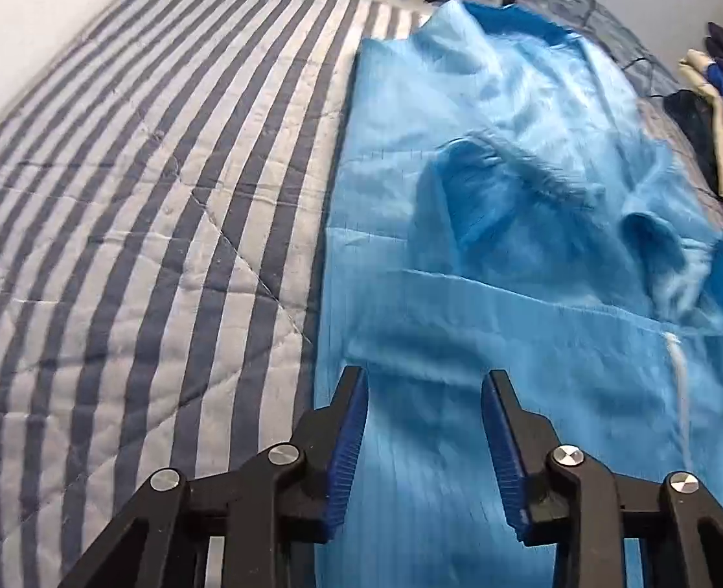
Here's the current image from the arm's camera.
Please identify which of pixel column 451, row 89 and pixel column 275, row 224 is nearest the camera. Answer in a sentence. Of pixel column 451, row 89 and pixel column 275, row 224, the one in front from the camera's view is pixel column 275, row 224.
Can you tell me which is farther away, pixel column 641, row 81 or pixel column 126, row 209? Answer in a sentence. Of pixel column 641, row 81 and pixel column 126, row 209, the more remote from the camera is pixel column 641, row 81.
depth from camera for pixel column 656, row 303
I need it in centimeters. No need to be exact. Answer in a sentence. Seen from the camera, pixel column 656, row 303 lies at a depth of 18 cm.
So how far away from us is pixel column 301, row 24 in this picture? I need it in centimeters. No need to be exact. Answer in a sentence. From the viewpoint of this photo, pixel column 301, row 24 is 29 cm away.
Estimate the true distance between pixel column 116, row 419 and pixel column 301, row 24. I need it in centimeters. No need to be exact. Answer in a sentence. Taking depth into account, pixel column 116, row 419 and pixel column 301, row 24 are 32 cm apart.
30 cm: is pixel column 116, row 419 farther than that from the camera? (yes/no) no
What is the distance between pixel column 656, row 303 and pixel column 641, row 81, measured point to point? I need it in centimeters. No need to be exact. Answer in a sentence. From pixel column 656, row 303 to pixel column 641, row 81 it is 60 cm.
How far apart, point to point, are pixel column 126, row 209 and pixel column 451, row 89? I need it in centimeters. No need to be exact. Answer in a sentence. Taking depth into account, pixel column 126, row 209 and pixel column 451, row 89 are 22 cm apart.
